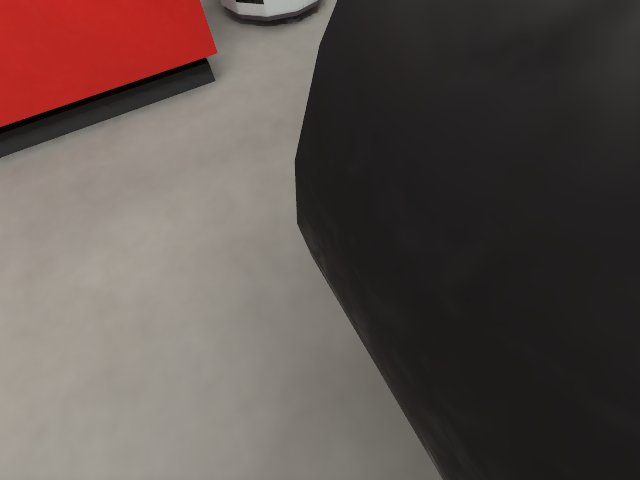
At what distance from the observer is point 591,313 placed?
9.8 centimetres

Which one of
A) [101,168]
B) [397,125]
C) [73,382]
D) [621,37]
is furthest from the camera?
[101,168]

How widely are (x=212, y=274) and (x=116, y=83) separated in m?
0.817

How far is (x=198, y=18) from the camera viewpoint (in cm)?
106.9

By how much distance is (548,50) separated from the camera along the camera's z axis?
99mm

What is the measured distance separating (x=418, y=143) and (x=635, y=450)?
0.422ft

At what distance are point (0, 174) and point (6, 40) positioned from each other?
1.510ft

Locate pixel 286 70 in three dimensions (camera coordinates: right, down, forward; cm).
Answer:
(-14.1, -71.3, 130.5)

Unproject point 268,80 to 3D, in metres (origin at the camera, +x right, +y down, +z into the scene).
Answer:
(-0.212, -0.657, 1.278)

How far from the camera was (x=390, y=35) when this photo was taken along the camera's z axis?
0.474 feet

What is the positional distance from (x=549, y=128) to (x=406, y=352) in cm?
14.1

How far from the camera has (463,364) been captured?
0.148 meters

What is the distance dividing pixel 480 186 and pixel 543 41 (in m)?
0.049

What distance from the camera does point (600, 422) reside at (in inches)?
4.06

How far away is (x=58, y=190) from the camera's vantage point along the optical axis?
1043 millimetres

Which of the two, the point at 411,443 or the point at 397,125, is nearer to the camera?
the point at 397,125

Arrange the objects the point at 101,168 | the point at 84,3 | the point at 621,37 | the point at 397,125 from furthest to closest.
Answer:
the point at 101,168 > the point at 84,3 > the point at 397,125 > the point at 621,37

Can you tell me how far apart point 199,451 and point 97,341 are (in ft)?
1.252

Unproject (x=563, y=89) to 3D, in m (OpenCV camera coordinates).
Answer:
(0.076, -0.047, 0.097)

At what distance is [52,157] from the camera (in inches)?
44.31

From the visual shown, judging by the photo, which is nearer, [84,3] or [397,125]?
[397,125]

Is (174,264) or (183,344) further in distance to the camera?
(174,264)

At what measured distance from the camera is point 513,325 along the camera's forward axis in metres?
0.121
